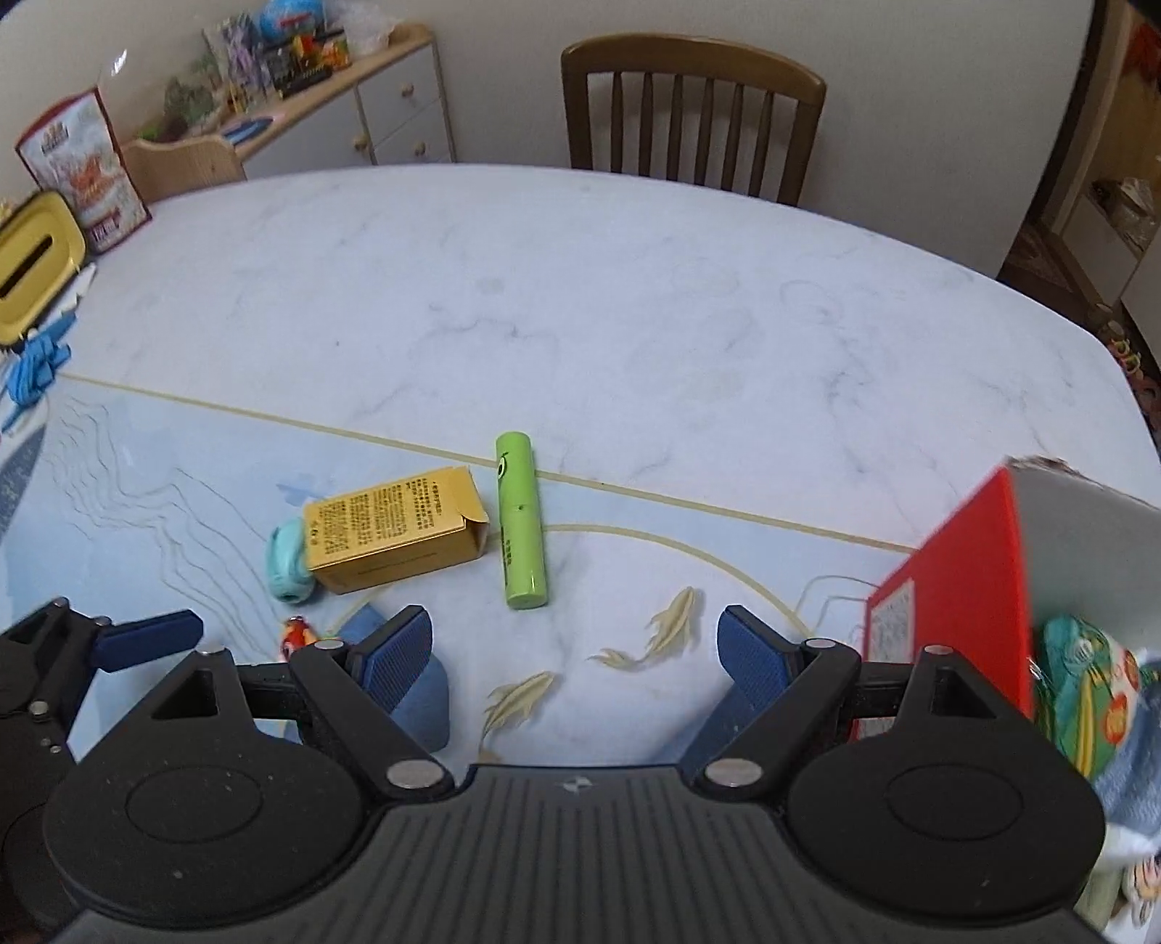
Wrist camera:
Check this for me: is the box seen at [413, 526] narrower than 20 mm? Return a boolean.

false

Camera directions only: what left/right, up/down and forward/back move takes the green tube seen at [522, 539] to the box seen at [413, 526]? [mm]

left 43 mm, up 6 mm and back 12 mm

